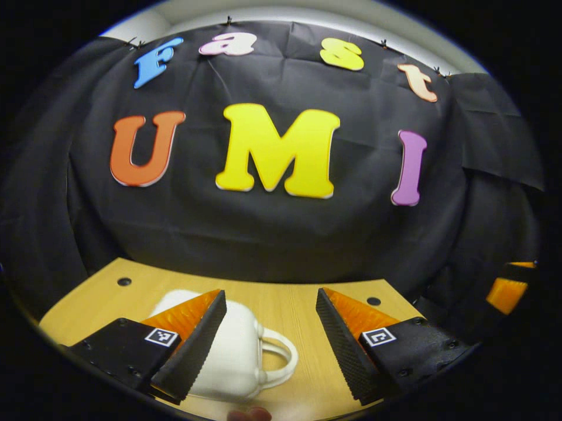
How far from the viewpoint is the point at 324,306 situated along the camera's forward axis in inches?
4.79

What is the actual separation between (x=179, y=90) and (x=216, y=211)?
490 millimetres

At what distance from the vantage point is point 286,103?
0.460 m

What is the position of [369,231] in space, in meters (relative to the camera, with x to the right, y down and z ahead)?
(0.290, 0.078, 0.564)

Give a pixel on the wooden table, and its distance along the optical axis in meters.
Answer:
(285, 304), 0.477 meters

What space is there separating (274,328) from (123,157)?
76.1 cm

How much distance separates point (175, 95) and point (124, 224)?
20.90 inches

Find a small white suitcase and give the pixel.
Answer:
[234,351]

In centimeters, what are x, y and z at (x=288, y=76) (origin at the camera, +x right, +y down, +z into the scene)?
(2.9, -47.9, 44.4)

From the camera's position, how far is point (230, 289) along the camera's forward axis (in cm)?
52.2

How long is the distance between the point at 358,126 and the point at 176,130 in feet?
1.845

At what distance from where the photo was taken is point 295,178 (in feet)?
1.646

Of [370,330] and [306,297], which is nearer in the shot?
[370,330]

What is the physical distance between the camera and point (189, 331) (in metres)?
0.072

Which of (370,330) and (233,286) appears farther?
(233,286)

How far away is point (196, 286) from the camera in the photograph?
50.5cm

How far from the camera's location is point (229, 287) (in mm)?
530

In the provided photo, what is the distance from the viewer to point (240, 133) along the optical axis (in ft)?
1.534

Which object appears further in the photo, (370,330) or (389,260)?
(389,260)
